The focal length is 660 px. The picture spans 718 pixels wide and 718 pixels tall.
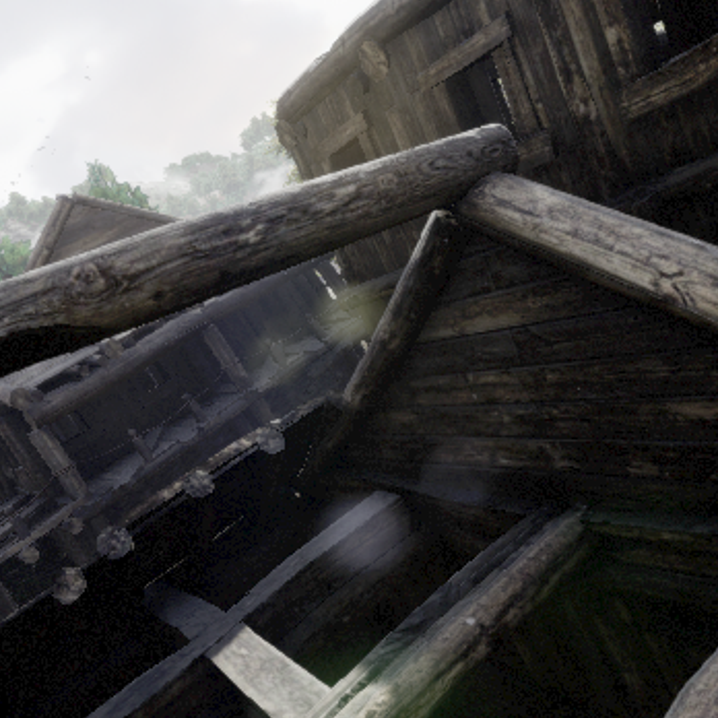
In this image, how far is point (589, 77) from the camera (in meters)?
6.40

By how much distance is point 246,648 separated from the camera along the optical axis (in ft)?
16.7

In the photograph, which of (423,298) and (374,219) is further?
(423,298)

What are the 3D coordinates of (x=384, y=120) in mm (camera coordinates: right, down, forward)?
(319, -2935, 8465)

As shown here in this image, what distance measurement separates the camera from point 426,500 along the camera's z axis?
21.2ft

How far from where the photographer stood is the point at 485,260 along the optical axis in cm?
486

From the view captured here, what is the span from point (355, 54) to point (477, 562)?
20.4 ft

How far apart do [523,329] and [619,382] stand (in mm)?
804

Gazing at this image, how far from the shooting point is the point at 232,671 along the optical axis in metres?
4.91

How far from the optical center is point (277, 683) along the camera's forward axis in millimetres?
4527

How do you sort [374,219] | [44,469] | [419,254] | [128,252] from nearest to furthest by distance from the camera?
[128,252] < [374,219] < [419,254] < [44,469]

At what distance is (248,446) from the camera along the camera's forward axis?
6.52 m

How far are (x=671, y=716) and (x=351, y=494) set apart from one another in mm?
5134

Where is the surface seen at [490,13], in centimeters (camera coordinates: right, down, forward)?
(130, -342, 687)

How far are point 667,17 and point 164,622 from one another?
8419 millimetres

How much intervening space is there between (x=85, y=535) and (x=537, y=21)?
1403 cm

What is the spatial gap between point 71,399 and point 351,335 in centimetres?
746

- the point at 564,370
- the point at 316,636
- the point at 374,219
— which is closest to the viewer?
the point at 374,219

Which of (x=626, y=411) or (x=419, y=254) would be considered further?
(x=419, y=254)

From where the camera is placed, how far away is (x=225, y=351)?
1605 cm

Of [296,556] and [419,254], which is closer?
[419,254]

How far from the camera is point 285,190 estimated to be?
13.2ft

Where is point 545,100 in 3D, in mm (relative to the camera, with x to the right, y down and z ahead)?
(1858, -2555, 6803)
